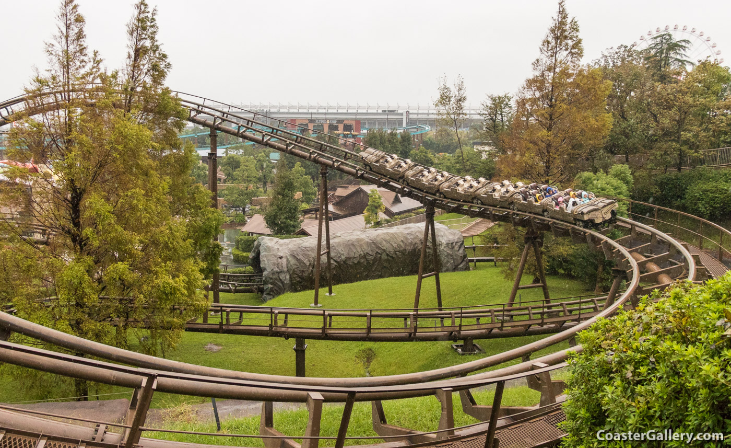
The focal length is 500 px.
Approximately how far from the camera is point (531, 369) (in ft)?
13.6

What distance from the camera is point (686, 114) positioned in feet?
82.4

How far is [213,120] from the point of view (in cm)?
1984

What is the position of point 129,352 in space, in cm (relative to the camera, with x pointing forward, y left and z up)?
(356, 169, -92)

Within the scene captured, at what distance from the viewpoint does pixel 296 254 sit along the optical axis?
25.5 m

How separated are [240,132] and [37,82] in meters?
8.45

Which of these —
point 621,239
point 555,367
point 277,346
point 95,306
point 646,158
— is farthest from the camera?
point 646,158

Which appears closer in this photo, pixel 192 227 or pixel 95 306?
pixel 95 306

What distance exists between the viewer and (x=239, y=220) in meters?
46.2

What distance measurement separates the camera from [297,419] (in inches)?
357

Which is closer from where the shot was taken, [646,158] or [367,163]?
[367,163]

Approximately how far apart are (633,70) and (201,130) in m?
63.3

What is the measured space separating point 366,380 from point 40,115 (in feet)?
42.0

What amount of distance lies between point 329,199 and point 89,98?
34.4 metres

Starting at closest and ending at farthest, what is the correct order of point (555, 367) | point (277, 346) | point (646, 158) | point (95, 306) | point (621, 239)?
point (555, 367) → point (95, 306) → point (621, 239) → point (277, 346) → point (646, 158)

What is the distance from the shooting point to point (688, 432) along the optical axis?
3.10 metres

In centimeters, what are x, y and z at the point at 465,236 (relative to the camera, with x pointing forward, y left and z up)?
(3347, -675, -81)

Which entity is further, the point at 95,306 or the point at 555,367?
the point at 95,306

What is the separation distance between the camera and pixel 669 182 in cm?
2611

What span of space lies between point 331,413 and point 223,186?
45204mm

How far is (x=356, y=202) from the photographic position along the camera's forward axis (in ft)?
145

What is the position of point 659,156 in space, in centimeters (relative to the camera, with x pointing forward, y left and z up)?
(2545, -1507, 346)

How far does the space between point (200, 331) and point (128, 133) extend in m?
6.62
